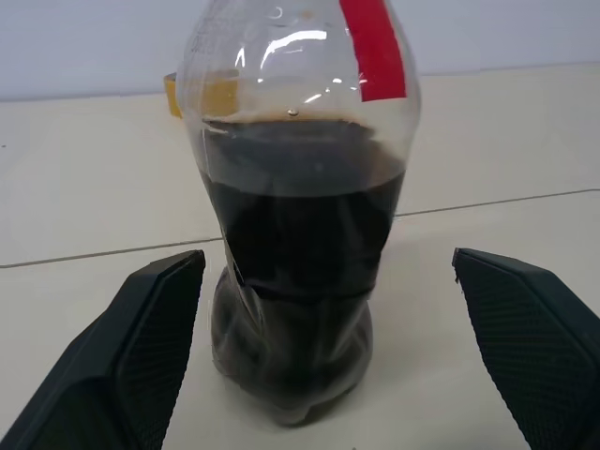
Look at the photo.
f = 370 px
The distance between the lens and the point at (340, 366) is 11.2 centimetres.
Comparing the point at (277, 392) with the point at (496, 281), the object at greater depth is the point at (277, 392).
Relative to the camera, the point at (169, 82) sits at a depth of 35.3 centimetres.
